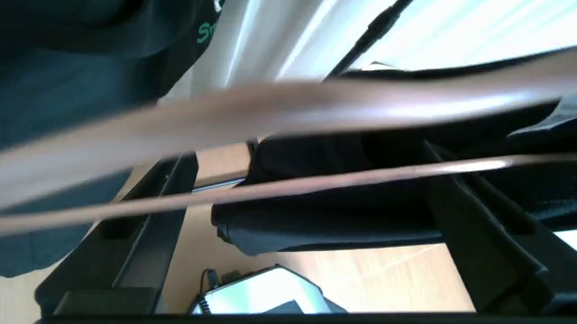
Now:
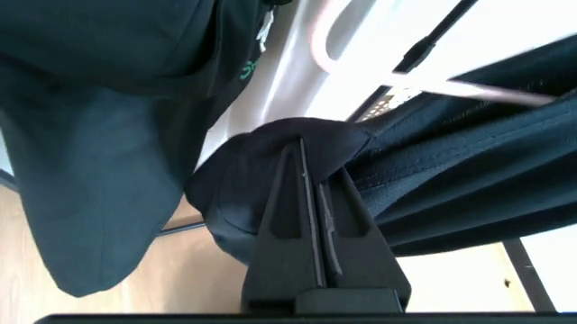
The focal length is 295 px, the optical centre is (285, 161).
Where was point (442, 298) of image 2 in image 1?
[396, 265]
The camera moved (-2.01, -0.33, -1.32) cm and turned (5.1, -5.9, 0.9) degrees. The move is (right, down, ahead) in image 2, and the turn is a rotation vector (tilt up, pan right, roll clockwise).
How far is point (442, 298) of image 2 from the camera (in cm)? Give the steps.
Same point in image 1: (396, 265)
Lens distortion: small
With the camera's turn undone = (396, 265) rotated by (-5.1, 5.9, -0.9) degrees = (439, 299)
Disparity in x = 439 − 442 = -3 px, too small to triangulate
Estimated depth ≈ 123.5 cm
